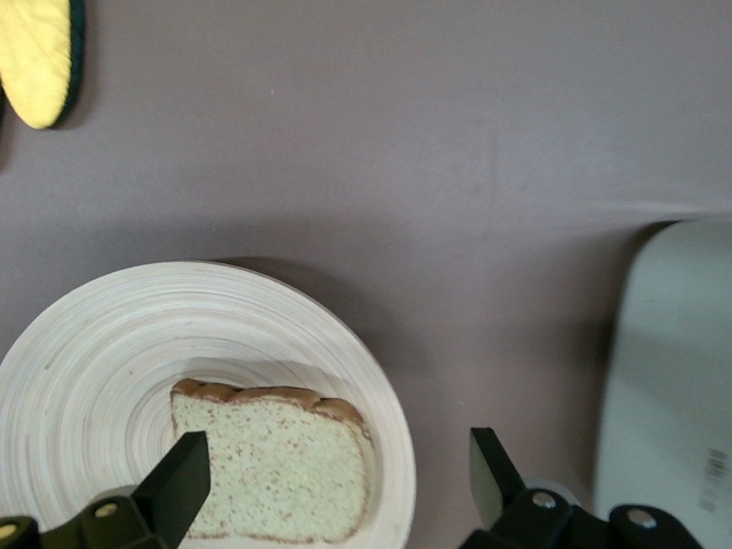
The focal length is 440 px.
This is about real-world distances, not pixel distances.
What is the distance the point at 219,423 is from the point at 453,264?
0.192 meters

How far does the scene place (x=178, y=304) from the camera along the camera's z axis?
28.3cm

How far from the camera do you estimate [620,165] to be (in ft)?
0.994

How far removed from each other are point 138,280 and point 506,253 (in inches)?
9.66

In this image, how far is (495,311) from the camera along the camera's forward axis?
320mm

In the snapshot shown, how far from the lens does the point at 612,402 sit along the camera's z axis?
30.0cm

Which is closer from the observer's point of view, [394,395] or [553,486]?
[394,395]

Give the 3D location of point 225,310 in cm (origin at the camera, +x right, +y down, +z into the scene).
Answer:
(-9.2, 2.2, 28.4)

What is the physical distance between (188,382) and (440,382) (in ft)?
0.587

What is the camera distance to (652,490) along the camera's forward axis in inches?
9.81

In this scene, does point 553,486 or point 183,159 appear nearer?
point 183,159

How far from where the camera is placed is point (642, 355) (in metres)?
0.276

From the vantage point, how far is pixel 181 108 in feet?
0.999

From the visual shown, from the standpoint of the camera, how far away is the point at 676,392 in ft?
0.792

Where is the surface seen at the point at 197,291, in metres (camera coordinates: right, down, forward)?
(-0.109, 0.009, 0.280)

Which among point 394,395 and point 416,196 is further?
point 416,196

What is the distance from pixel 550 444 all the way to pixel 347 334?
18.6 centimetres
